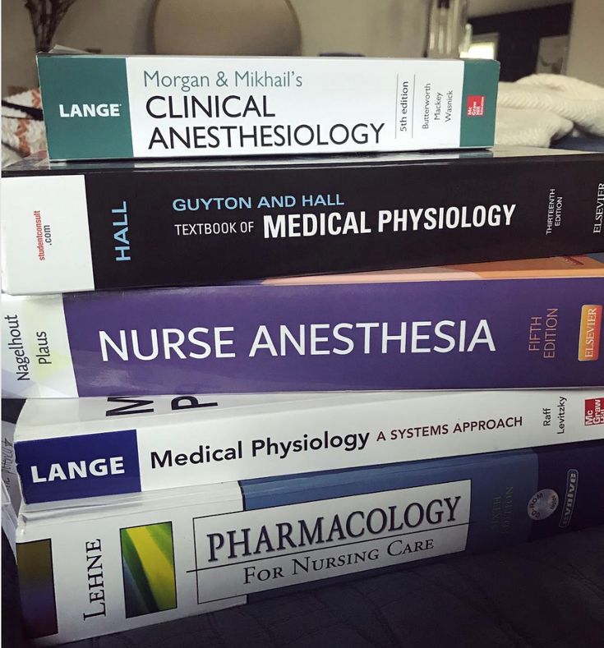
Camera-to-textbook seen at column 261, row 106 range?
approximately 19.1 inches
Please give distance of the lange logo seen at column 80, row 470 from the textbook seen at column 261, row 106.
approximately 7.7 inches
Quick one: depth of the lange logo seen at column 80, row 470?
approximately 18.0 inches
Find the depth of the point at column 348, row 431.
approximately 19.0 inches
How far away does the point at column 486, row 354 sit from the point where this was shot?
approximately 19.4 inches
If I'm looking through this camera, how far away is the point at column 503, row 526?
approximately 19.8 inches
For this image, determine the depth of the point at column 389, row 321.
approximately 19.1 inches
